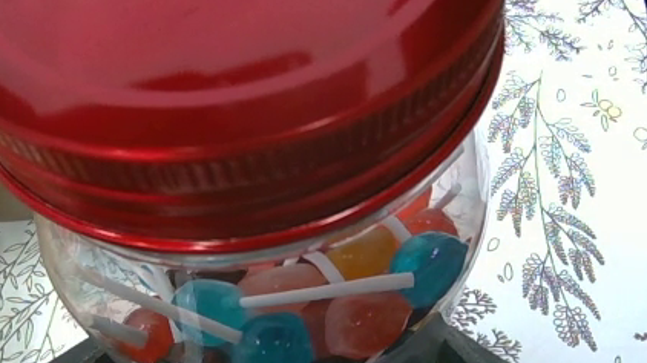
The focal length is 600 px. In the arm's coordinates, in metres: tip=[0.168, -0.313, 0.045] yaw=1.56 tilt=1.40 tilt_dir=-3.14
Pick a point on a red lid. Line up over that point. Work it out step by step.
Red lid: pixel (186, 69)
Going straight down, the gripper lands at: (285, 335)
Offset right in the picture: about 0.000 m
Offset up in the picture: about -0.019 m, ignoring height (the point only appears above the landing spot because of the viewpoint)
Picture right, in the arm's axes = (cos(yaw), sin(yaw)) = (cos(1.56), sin(1.56)) = (0.011, 1.000)
Picture up, in the arm's axes = (-sin(yaw), cos(yaw)) = (-1.000, 0.011)
Move = offset right * picture right + offset up * picture up = 0.000 * (0.011, 1.000) + (-0.019) * (-1.000, 0.011) = (0.019, 0.000) m
Target = tip + move = (0.168, -0.313) + (0.019, 0.000) = (0.187, -0.313) m
Length of the move = sqrt(0.019^2 + 0.000^2) = 0.019 m
Lined up before moving (within 0.02 m)? 0.019 < 0.02, so yes
